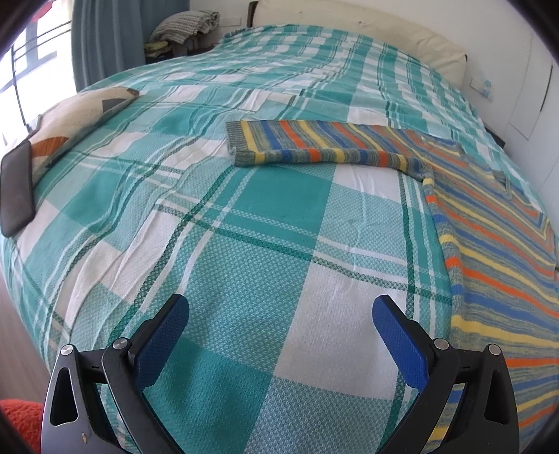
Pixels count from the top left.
Do you see a checked bed cover anywhere?
Answer: Yes.
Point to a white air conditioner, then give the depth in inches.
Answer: This photo doesn't show any white air conditioner.
Camera distance of the spot at (181, 178)? No need to be exact. Reply in plain English.
Answer: The estimated depth of the spot at (181, 178) from the camera is 8 inches.
